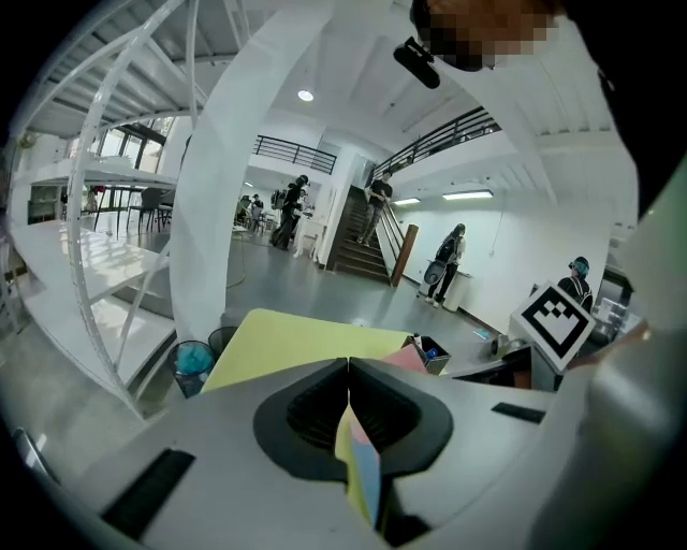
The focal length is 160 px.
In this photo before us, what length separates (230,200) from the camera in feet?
2.193

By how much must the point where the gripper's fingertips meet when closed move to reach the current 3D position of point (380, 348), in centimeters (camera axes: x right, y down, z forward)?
(10.1, 17.1, 36.3)

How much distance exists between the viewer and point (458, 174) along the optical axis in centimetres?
236.1

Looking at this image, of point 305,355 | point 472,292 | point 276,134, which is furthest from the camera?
point 276,134

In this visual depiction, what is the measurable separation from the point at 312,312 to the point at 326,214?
7.619ft

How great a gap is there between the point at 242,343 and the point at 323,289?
166.7cm

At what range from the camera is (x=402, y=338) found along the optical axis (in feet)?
1.831

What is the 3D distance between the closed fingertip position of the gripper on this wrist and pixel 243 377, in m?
0.281

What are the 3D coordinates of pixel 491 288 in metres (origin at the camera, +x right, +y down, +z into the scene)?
(2.624, 0.216, 2.341)

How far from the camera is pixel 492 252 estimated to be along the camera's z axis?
239.7cm

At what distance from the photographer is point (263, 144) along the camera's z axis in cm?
444.7

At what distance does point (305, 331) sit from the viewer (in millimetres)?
453

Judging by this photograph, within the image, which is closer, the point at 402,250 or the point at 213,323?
the point at 213,323

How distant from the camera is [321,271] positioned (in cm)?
264.8

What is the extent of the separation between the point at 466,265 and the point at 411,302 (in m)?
1.534

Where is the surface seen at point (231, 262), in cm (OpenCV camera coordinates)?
(-139.6, -16.9, 174.2)

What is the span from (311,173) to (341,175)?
324.4 cm

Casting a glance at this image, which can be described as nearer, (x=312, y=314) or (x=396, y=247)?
(x=312, y=314)

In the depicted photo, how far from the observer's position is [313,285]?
2031 mm

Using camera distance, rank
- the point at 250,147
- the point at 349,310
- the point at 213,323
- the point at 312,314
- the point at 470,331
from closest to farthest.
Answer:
the point at 250,147 < the point at 213,323 < the point at 312,314 < the point at 349,310 < the point at 470,331

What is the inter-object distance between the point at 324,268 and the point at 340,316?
1385 millimetres

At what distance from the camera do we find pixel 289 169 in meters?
4.905

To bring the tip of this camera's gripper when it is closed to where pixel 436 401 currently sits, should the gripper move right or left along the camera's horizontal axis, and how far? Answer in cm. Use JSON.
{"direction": "right", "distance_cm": 2.9}

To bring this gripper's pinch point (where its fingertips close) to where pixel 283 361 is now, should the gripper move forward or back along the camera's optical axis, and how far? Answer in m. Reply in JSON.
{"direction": "forward", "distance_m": 0.216}

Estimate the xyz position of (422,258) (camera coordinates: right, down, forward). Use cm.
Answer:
(198.3, -46.7, 393.8)

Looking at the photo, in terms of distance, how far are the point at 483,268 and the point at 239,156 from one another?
12.117 feet

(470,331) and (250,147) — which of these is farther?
(470,331)
